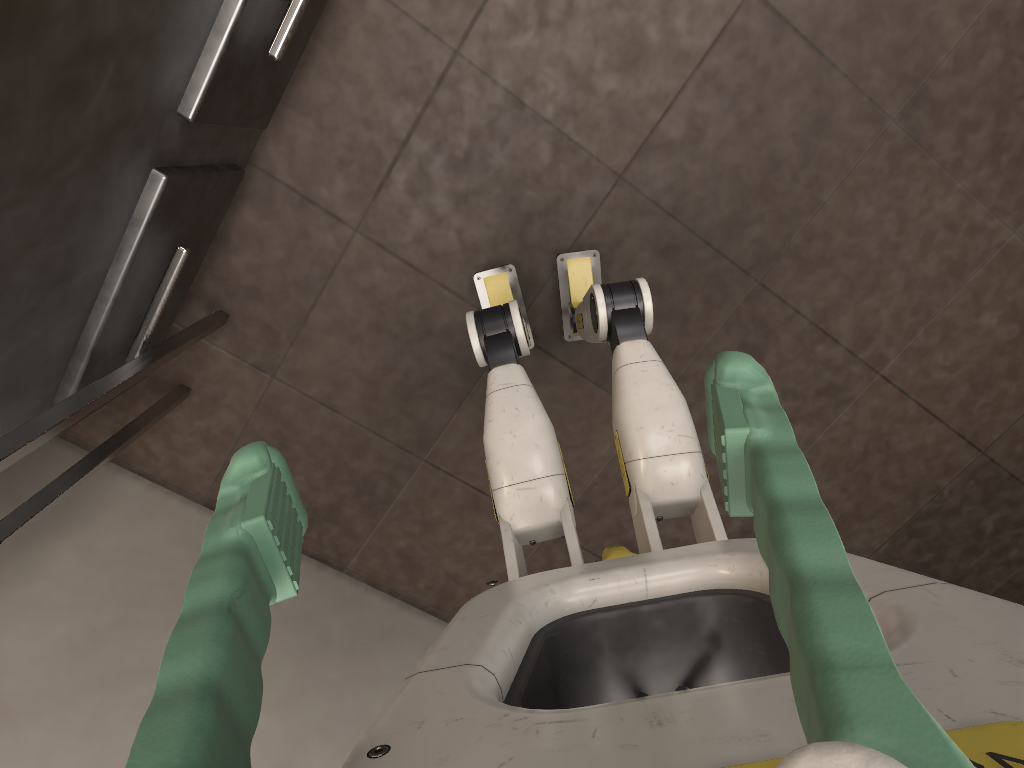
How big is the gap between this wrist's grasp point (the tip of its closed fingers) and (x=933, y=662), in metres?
0.26

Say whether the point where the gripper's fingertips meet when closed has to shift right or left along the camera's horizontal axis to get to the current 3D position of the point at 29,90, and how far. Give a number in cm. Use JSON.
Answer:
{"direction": "left", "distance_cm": 49.0}

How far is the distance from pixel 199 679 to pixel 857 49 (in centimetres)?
162.3

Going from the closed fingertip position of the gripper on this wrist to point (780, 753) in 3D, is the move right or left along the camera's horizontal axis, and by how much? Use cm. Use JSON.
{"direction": "right", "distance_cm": 11.4}

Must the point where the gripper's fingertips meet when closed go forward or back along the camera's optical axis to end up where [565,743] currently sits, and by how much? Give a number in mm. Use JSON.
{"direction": "forward", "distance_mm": 95}

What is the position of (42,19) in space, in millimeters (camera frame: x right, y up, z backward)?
(-453, 352, -553)

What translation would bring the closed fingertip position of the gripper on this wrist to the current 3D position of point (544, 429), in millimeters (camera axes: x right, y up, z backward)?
(49, -44, -611)

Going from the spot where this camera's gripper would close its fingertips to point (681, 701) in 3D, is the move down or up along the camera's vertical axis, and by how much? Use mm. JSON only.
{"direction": "down", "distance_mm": 142}

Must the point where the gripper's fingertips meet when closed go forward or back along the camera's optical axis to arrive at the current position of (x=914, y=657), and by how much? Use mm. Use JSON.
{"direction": "forward", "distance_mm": 112}

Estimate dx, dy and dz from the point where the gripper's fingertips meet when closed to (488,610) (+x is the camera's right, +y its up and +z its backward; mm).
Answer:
(-16, -178, -319)

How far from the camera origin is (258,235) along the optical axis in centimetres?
136.2

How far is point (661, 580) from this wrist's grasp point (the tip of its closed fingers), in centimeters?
41.9

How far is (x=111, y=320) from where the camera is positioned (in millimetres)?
1003

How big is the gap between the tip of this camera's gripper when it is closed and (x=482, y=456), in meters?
1.45

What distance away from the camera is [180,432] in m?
1.55

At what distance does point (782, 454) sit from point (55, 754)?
4.536 ft

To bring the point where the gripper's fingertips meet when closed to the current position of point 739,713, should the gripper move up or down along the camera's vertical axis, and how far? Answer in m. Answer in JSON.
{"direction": "down", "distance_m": 0.136}

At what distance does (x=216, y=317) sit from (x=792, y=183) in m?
1.42

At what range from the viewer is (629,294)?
2.954ft

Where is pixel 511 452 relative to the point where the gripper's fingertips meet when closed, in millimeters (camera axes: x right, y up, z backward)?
(3, -74, -592)
